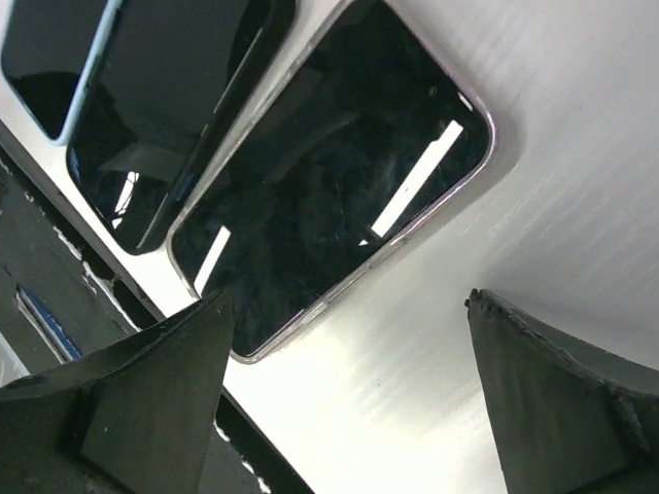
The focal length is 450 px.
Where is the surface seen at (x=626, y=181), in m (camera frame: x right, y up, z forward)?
(0.085, 0.019, 0.121)

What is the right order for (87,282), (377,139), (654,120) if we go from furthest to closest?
(87,282) > (377,139) > (654,120)

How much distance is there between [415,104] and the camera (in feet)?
0.464

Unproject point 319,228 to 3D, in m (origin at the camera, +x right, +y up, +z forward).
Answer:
(-0.003, 0.007, 0.168)

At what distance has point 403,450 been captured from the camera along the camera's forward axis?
17.5cm

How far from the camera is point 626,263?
0.407 feet

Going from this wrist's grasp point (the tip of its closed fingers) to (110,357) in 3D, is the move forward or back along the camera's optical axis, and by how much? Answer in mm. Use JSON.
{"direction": "back", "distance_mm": 58}

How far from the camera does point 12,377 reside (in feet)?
1.093

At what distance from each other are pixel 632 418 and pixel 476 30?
119 mm

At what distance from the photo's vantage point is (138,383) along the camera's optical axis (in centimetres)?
8.5

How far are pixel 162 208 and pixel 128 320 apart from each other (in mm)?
80

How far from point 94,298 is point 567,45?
0.878 feet

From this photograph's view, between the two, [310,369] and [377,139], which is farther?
[310,369]

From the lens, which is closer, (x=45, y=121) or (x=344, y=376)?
(x=344, y=376)

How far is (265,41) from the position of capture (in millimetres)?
168

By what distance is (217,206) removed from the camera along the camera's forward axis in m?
0.194

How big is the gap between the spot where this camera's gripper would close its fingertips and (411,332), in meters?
0.032

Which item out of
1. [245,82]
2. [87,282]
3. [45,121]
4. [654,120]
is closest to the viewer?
[654,120]

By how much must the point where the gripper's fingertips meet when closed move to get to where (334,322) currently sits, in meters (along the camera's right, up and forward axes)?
(-0.005, -0.014, 0.033)

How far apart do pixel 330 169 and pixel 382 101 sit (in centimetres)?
3.0

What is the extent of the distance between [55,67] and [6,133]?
0.301 feet

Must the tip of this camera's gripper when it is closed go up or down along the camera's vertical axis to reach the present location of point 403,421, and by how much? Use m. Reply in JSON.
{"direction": "down", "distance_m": 0.051}

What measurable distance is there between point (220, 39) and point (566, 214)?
0.142 metres

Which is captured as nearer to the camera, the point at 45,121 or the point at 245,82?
the point at 245,82

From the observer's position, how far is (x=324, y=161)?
162mm

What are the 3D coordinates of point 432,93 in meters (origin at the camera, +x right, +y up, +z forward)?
(0.033, 0.048, 0.138)

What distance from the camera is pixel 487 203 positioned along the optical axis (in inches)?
5.59
